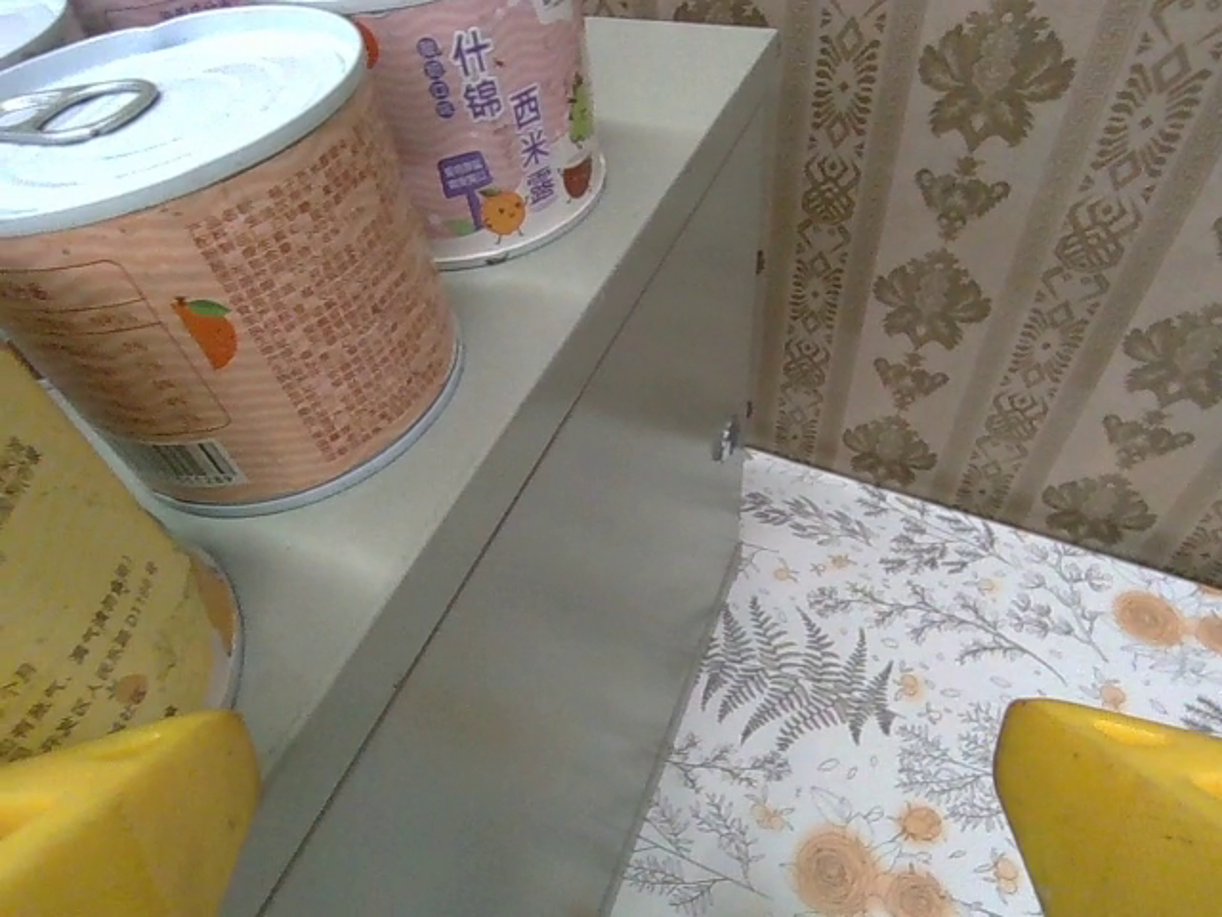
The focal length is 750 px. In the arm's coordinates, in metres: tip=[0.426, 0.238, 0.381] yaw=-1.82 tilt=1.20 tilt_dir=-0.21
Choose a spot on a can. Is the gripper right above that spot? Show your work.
Can: pixel (222, 285)
Spot straight below the gripper: below the image
Gap right in the image ≈ -0.055 m
Gap up in the image ≈ 0.054 m
Image right, in the arm's axes = (cos(yaw), sin(yaw)) = (cos(-1.82), sin(-1.82)) = (-0.247, -0.969)
Image up, in the arm's axes = (-sin(yaw), cos(yaw)) = (0.969, -0.247)
Move = gap right × image right + gap up × image up = -0.055 × (-0.247, -0.969) + 0.054 × (0.969, -0.247) = (0.066, 0.040) m
New position = tip + move = (0.426, 0.238) + (0.066, 0.040) = (0.492, 0.278) m
Length of the move = √(0.066² + 0.040²) = 0.077 m
Lined up (within 0.02 m)? 0.077 ≥ 0.02, so no
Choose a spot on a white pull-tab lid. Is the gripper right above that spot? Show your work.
White pull-tab lid: pixel (134, 119)
Spot straight below the gripper: below the image
Gap right in the image ≈ -0.072 m
Gap up in the image ≈ 0.082 m
Image right, in the arm's axes = (cos(yaw), sin(yaw)) = (cos(-1.82), sin(-1.82)) = (-0.247, -0.969)
Image up, in the arm's axes = (-sin(yaw), cos(yaw)) = (0.969, -0.247)
Move = gap right × image right + gap up × image up = -0.072 × (-0.247, -0.969) + 0.082 × (0.969, -0.247) = (0.097, 0.050) m
New position = tip + move = (0.426, 0.238) + (0.097, 0.050) = (0.523, 0.288) m
Length of the move = √(0.097² + 0.050²) = 0.109 m
Lined up (within 0.02 m)? 0.109 ≥ 0.02, so no
